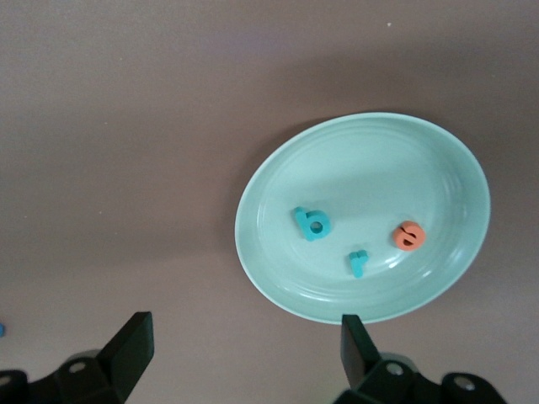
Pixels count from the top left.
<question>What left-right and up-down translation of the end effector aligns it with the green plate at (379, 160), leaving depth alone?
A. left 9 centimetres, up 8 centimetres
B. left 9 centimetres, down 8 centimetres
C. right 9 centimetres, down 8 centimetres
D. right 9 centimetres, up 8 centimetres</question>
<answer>D</answer>
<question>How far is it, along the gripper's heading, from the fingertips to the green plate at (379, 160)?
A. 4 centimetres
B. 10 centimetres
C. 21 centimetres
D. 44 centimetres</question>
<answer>B</answer>
